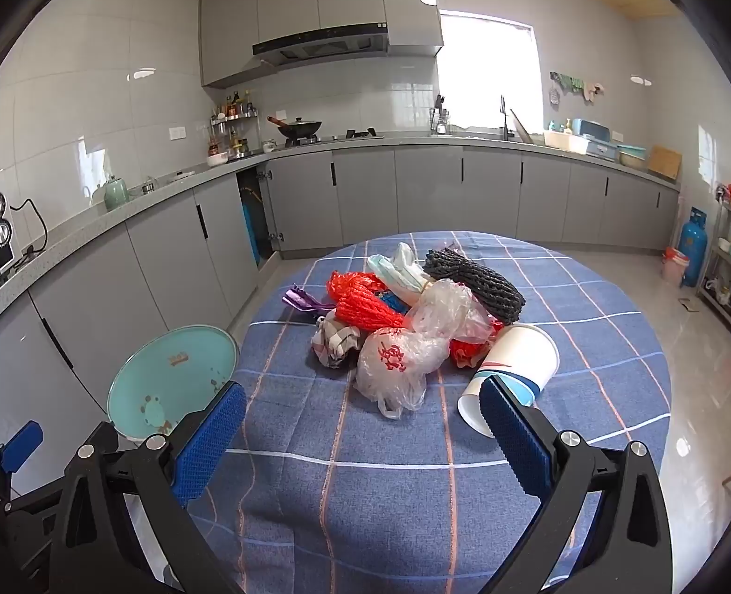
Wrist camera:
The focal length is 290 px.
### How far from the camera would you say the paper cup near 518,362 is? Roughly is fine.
21 cm

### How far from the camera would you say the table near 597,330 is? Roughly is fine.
29 cm

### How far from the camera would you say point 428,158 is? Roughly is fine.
161 cm

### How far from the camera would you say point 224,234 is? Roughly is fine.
123 cm

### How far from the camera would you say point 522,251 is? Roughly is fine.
50 cm

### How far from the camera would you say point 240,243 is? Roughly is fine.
140 cm

